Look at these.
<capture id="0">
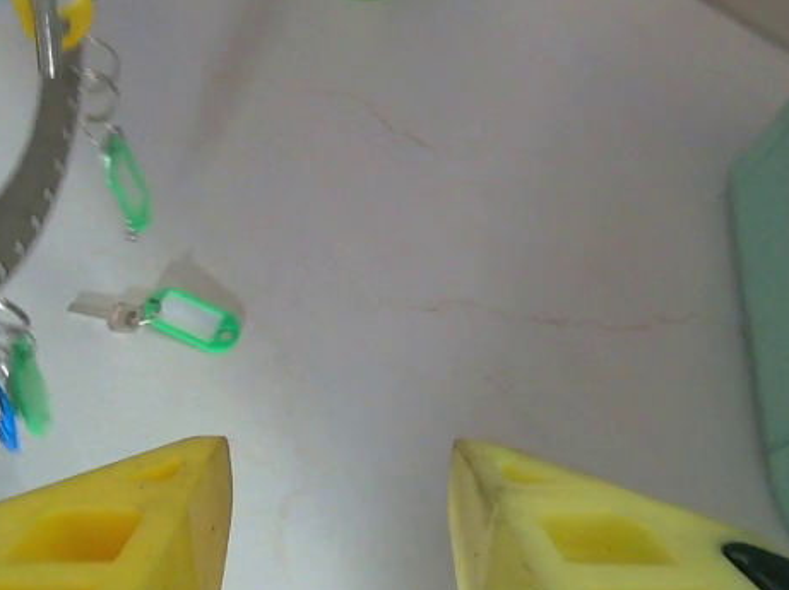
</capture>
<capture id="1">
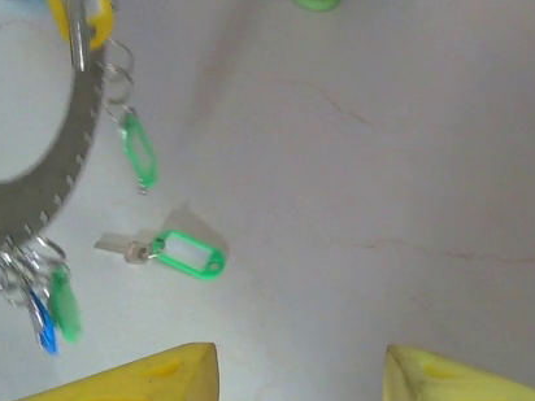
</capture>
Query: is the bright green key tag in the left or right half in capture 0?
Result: left
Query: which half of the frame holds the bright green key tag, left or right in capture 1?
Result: left
